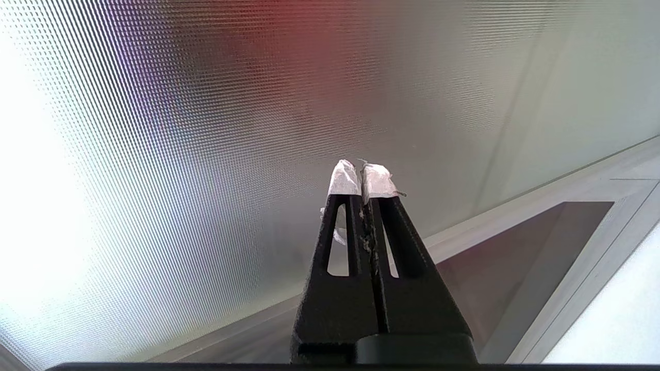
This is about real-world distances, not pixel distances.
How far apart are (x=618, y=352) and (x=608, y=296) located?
81 millimetres

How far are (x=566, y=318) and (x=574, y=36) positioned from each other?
0.502 metres

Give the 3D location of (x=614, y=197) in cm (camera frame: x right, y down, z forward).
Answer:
(34.3, 1.2, 39.6)

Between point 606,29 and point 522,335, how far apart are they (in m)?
0.550

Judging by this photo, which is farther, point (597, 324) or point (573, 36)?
point (597, 324)

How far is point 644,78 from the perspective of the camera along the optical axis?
1.053 feet

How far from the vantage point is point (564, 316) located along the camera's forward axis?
1.842 feet

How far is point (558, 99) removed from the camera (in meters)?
0.296

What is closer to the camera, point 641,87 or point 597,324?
point 641,87

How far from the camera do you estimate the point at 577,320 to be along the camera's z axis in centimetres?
56.5

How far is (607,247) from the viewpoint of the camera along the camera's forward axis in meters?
0.451

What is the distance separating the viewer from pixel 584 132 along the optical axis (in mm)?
336

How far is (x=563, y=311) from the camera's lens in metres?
0.552

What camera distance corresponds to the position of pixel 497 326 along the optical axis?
586 millimetres

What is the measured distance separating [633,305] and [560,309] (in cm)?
10.3

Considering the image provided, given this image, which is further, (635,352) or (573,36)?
(635,352)

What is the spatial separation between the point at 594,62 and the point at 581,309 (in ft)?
1.449

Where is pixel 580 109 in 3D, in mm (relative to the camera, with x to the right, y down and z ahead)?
(243, -76, 320)

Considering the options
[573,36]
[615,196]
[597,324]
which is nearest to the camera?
[573,36]

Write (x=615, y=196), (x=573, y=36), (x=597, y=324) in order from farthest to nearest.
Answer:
(x=597, y=324)
(x=615, y=196)
(x=573, y=36)

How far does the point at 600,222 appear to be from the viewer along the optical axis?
42.2cm

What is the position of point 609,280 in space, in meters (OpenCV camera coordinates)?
(0.423, 0.141, 0.498)

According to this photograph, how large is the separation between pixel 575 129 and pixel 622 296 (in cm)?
32.2
